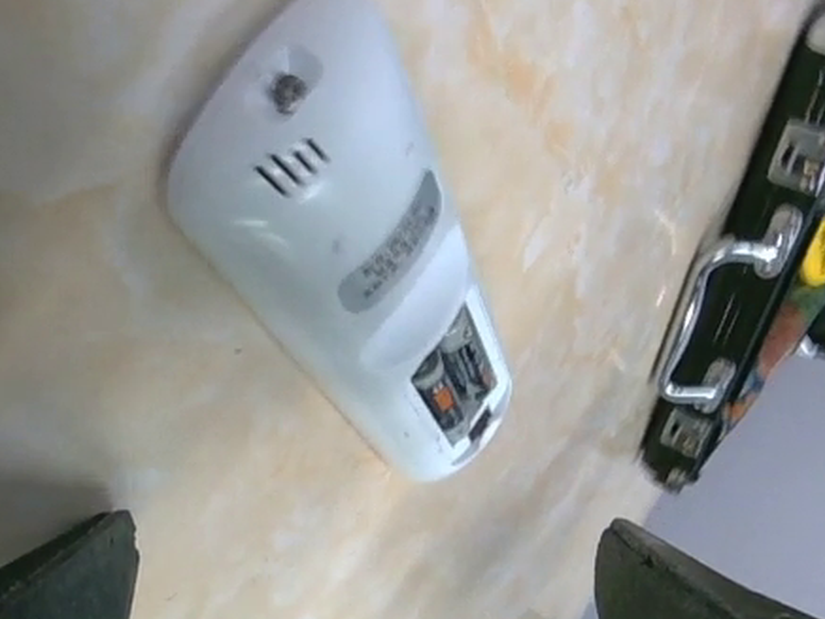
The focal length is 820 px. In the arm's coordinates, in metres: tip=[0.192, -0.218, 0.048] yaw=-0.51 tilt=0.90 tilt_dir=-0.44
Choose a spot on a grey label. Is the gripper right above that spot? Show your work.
Grey label: at (374, 280)
Spot straight below the gripper: (212, 444)
Gap right in the picture ≈ 0.023 m
Gap up in the picture ≈ 0.037 m
Picture right, in the arm's axes = (cos(yaw), sin(yaw)) = (cos(-0.51), sin(-0.51)) = (0.873, -0.488)
Picture up, in the arm's axes = (-sin(yaw), cos(yaw)) = (0.488, 0.873)
Move = gap right × picture right + gap up × picture up = 0.023 × (0.873, -0.488) + 0.037 × (0.488, 0.873) = (0.038, 0.021) m
New position = tip + move = (0.192, -0.218) + (0.038, 0.021) = (0.230, -0.197) m
Distance to move = √(0.038² + 0.021²) = 0.043 m
Lined up (within 0.02 m)? 0.043 ≥ 0.02, so no
